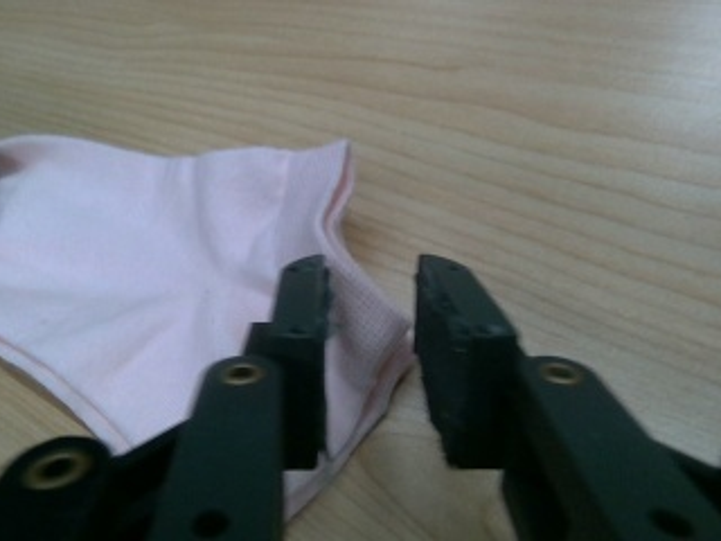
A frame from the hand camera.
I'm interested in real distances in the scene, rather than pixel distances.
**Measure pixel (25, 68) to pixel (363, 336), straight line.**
Around 24.9 centimeters.

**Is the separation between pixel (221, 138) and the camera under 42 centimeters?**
Yes.

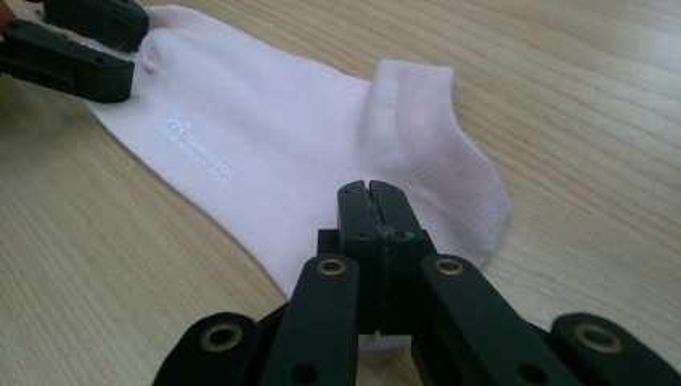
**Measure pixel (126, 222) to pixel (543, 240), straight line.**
Around 14.4 centimeters.

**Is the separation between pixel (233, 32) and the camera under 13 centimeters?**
No.

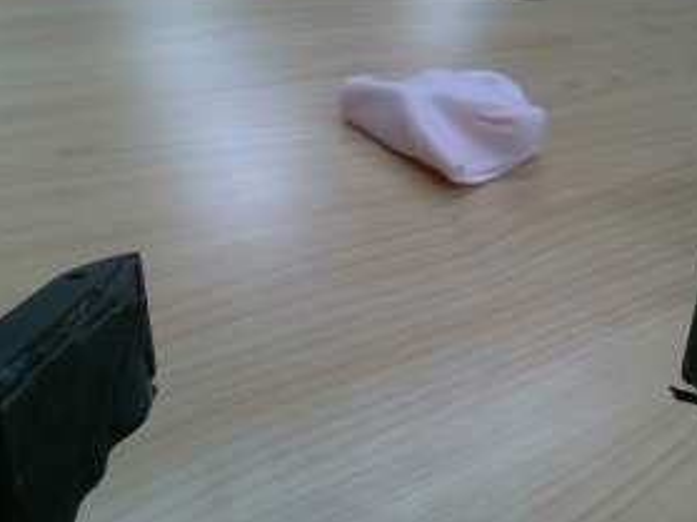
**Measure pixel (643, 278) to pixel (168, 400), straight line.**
Around 18.6 centimeters.

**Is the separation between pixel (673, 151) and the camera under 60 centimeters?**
Yes.

